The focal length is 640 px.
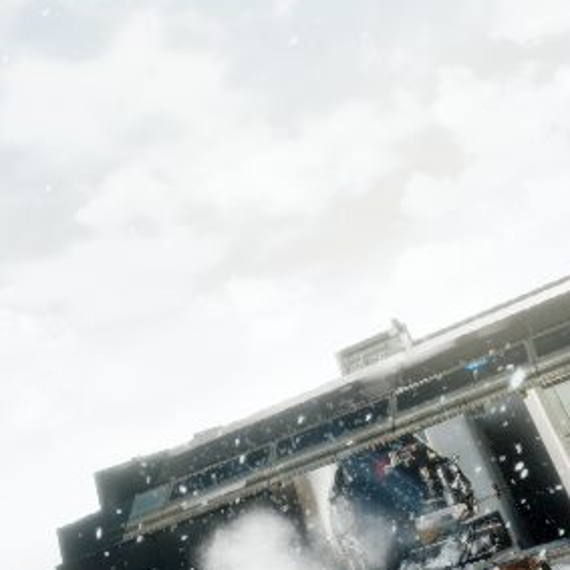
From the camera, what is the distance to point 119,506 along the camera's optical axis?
20761 mm

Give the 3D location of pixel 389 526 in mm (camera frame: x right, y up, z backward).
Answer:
(3391, -7350, -22650)

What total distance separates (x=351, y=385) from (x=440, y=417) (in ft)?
13.5

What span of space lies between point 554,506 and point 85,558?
1262cm

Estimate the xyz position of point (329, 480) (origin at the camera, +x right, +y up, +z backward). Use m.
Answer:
(1.03, -4.17, -15.81)

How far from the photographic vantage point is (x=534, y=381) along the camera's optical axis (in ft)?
47.5

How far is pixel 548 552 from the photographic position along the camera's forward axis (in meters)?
13.6

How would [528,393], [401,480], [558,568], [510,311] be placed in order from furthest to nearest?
[401,480] → [510,311] → [528,393] → [558,568]

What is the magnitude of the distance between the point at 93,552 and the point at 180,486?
6062mm

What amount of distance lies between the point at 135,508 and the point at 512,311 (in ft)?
39.1

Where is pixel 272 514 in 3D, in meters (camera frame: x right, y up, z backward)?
(-0.26, -5.29, -17.24)

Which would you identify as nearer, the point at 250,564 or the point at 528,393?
the point at 528,393

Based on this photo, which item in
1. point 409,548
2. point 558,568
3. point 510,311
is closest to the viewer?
point 558,568

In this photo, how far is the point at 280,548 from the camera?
17.0m

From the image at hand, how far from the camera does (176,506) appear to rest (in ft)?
62.9

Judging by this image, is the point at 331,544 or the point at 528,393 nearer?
the point at 528,393

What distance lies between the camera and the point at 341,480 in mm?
16625

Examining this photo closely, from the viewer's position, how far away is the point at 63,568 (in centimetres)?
2024

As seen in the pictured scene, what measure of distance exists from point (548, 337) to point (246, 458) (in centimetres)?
1157

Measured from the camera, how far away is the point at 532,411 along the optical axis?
14374 mm

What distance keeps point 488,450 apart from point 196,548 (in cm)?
799

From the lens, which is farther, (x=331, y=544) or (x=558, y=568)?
(x=331, y=544)

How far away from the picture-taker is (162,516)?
19264mm
